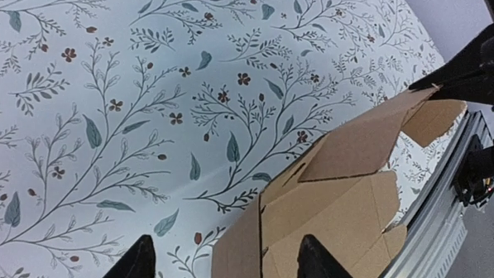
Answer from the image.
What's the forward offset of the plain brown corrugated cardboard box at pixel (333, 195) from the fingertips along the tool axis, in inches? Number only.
6.1
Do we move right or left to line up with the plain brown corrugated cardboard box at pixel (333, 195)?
right
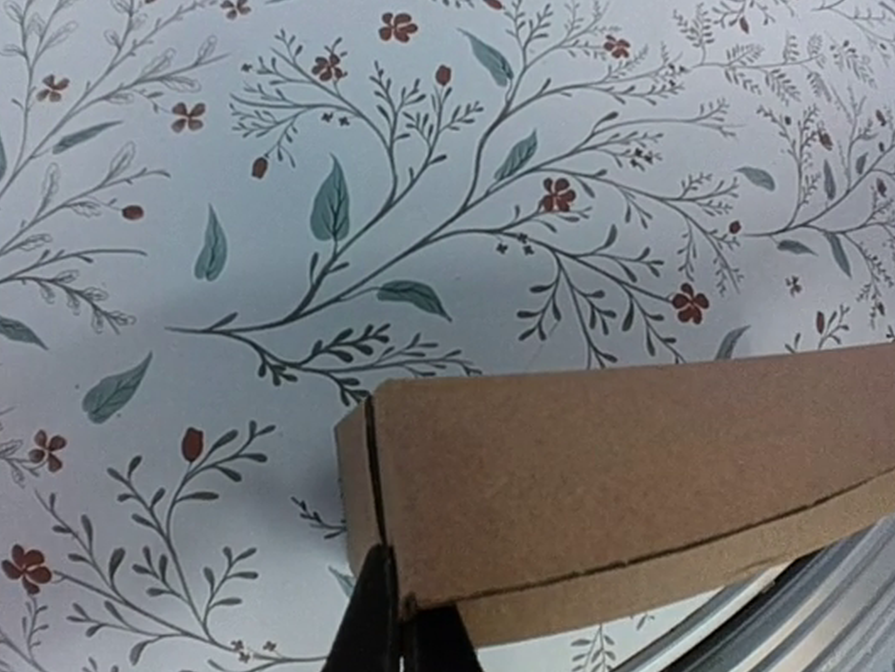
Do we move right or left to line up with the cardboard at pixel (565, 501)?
right
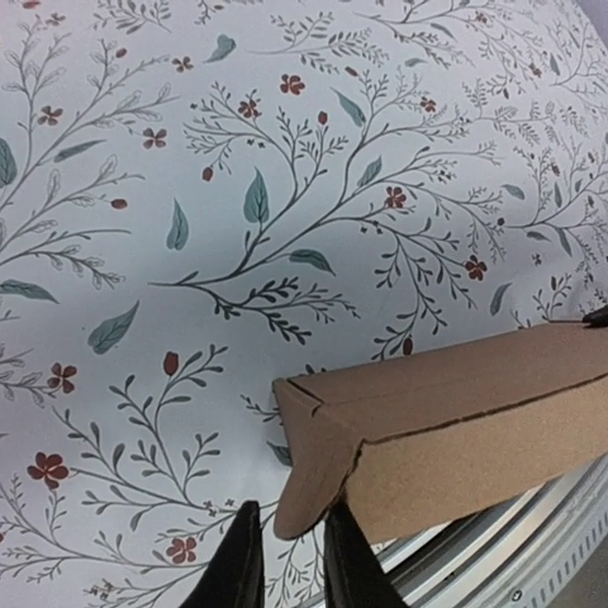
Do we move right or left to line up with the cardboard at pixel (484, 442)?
right
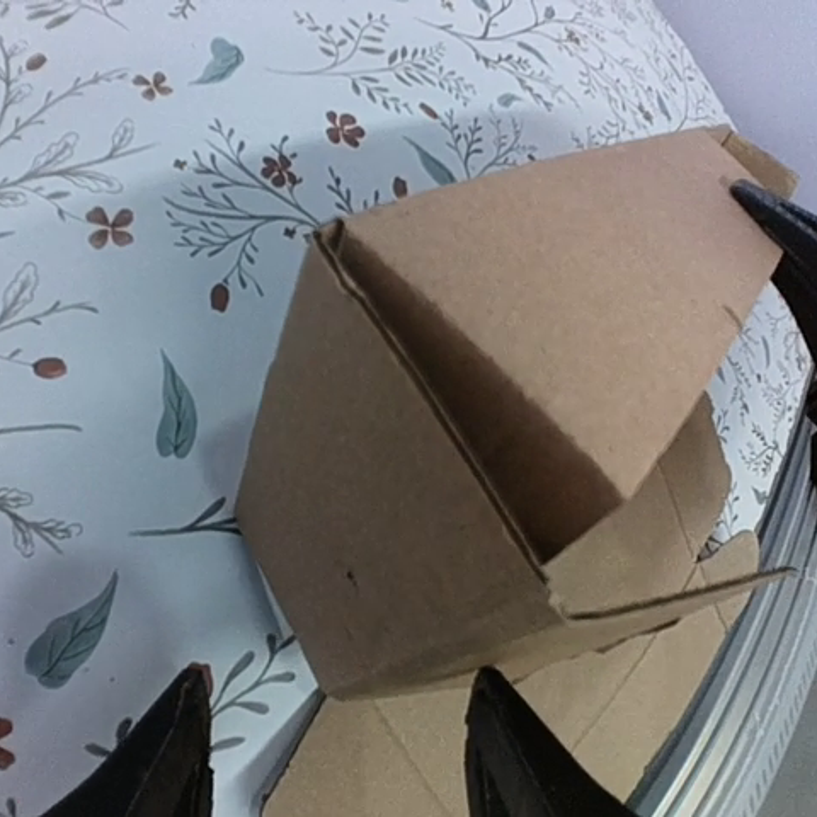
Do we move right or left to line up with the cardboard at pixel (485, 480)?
right
